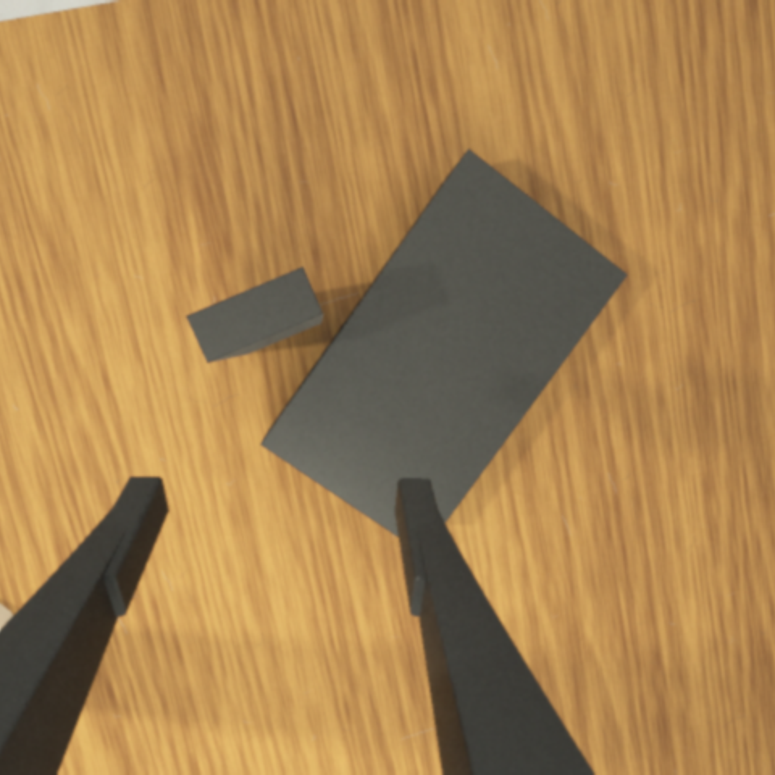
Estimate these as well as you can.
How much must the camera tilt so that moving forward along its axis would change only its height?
Roughly 10 deg.
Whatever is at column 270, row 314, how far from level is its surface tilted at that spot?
Roughly 0 deg.
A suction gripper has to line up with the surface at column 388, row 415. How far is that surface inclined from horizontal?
Roughly 0 deg.
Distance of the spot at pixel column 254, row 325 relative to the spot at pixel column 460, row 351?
Roughly 147 mm.
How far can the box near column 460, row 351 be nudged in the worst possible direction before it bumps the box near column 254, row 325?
Roughly 13 mm.
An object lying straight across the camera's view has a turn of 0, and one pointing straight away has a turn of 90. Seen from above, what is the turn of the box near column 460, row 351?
Roughly 54 deg.
